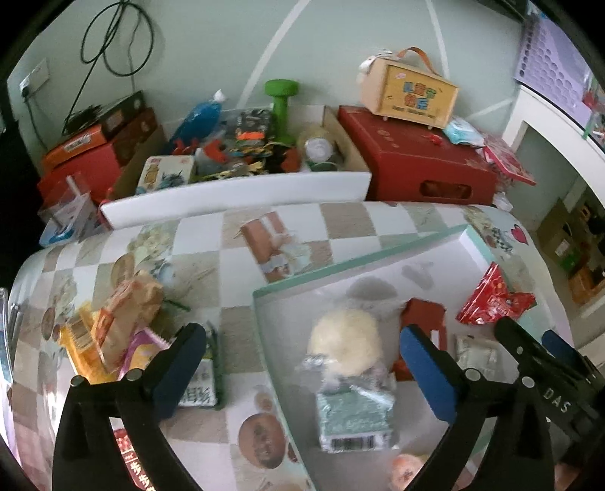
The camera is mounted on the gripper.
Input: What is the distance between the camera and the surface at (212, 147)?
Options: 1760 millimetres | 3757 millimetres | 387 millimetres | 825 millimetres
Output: 387 millimetres
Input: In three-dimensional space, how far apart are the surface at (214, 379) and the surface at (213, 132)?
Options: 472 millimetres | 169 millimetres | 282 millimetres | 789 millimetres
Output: 472 millimetres
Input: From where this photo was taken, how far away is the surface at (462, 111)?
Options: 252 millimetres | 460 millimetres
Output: 460 millimetres
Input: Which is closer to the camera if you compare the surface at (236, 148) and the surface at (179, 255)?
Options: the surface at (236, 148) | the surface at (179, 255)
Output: the surface at (179, 255)
